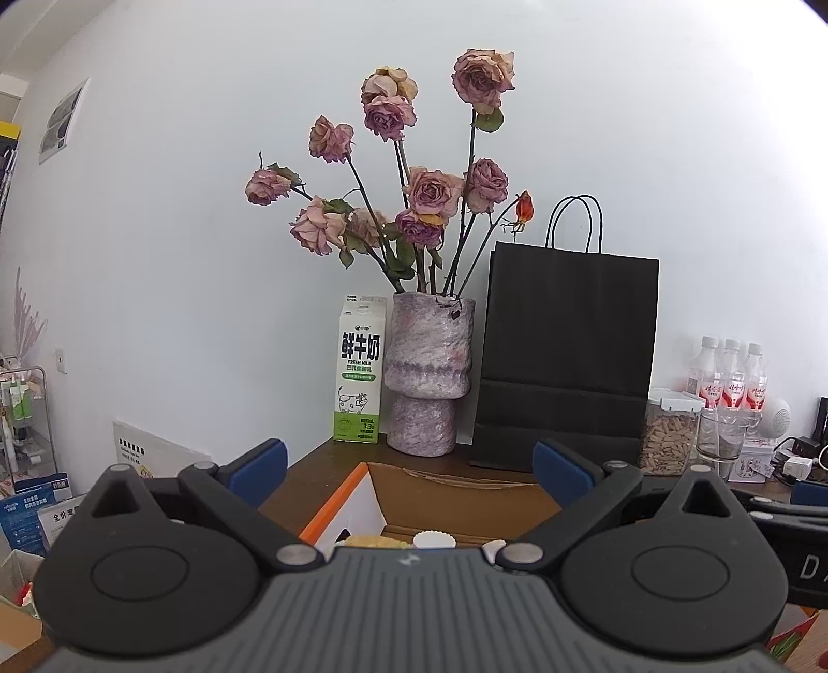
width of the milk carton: 2.8 inches.
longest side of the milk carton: 9.2 inches.
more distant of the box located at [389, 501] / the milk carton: The milk carton.
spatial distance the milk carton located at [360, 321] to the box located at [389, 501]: 12.5 inches.
